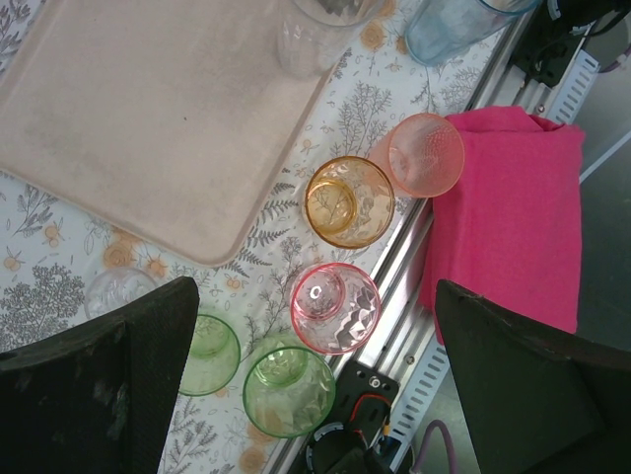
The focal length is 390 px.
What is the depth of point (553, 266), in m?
0.440
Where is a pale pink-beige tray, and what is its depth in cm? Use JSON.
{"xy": [154, 113], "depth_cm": 39.4}
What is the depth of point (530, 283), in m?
0.435
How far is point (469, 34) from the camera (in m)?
0.358
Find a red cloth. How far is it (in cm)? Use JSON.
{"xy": [505, 239], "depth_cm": 42.2}
